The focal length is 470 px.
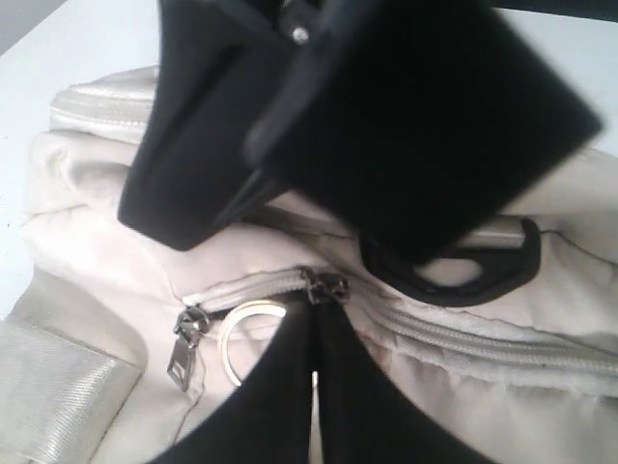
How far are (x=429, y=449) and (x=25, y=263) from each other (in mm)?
373

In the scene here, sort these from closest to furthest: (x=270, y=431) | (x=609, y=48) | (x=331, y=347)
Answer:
(x=270, y=431)
(x=331, y=347)
(x=609, y=48)

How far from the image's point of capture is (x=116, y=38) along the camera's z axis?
546 mm

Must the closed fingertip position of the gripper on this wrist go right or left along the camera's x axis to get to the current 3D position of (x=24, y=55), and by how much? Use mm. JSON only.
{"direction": "left", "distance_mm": 329}

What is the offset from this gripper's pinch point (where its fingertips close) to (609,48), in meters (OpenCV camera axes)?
(0.269, -0.176, 0.311)

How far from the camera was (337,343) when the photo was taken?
0.09 m

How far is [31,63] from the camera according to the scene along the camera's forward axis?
54.1 centimetres

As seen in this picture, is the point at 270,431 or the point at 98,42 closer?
the point at 270,431

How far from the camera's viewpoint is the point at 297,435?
2.59 inches

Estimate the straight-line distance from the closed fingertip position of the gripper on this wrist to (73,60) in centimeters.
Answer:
52.4

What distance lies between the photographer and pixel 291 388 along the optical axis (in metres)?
0.08

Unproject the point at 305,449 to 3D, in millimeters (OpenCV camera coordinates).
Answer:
(0, 32, 64)

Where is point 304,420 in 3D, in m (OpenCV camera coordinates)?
(0.000, 0.032, 0.073)

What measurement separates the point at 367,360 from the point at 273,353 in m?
0.02

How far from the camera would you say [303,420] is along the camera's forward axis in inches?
2.83

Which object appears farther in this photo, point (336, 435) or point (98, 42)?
point (98, 42)

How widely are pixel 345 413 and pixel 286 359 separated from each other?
19 mm

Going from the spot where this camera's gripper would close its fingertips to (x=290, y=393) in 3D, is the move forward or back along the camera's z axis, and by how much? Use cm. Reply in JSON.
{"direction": "back", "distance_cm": 4.2}

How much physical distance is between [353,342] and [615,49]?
1.504 feet

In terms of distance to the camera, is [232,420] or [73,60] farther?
[73,60]

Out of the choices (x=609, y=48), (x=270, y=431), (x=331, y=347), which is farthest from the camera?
(x=609, y=48)

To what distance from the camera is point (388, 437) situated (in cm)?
6.5

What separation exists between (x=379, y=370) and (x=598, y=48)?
460 mm

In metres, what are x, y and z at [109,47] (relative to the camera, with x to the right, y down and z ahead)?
(-0.221, -0.181, 0.534)

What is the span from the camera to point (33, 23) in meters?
0.65

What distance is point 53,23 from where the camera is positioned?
1.945ft
